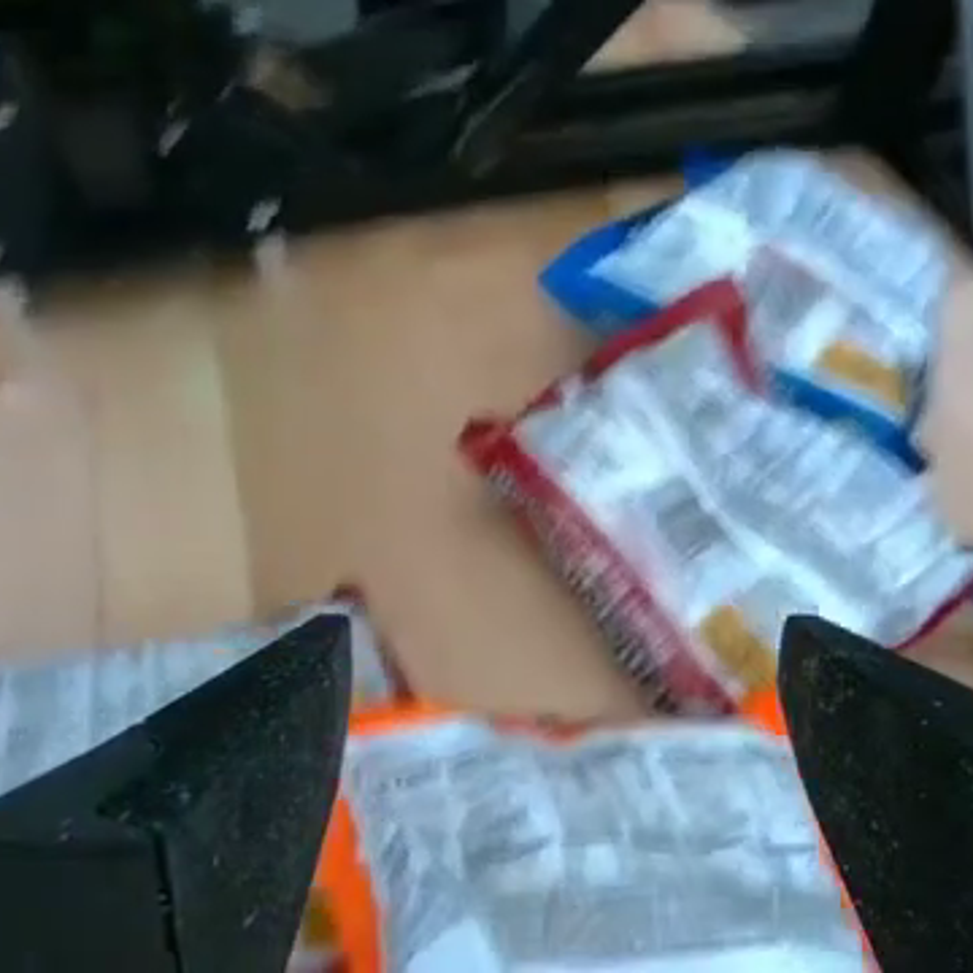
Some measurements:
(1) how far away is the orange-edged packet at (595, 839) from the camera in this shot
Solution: 17.4 centimetres or so.
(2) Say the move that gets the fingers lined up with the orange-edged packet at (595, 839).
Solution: Move the gripper 1.3 centimetres to the right and 6.8 centimetres down.
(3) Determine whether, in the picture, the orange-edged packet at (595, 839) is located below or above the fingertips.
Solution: The orange-edged packet at (595, 839) appears below the fingertips in the picture.
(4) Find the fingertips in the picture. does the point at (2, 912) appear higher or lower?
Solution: In the picture, the point at (2, 912) appears lower than the fingertips.
